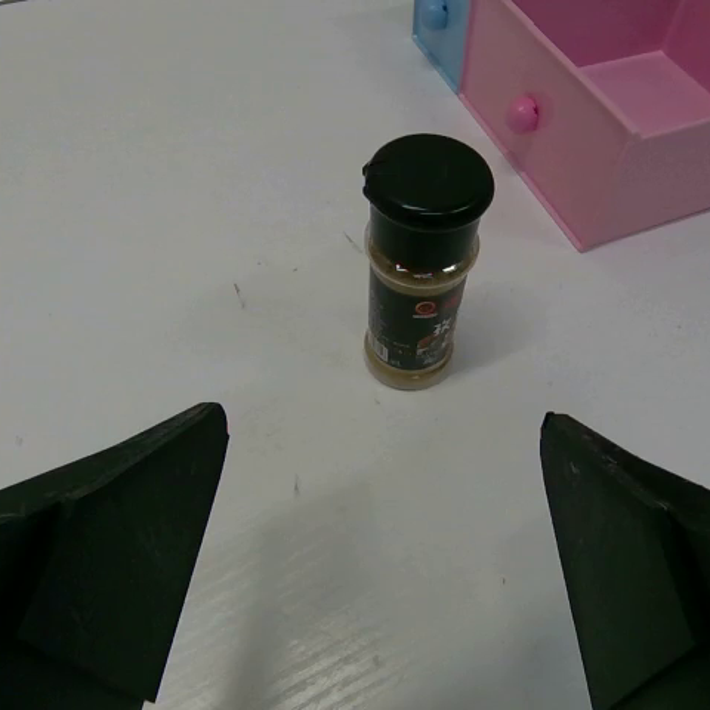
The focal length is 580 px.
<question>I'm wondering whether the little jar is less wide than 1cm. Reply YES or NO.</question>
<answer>NO</answer>
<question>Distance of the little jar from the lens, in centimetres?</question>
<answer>The z-distance from the camera to the little jar is 19.3cm.</answer>
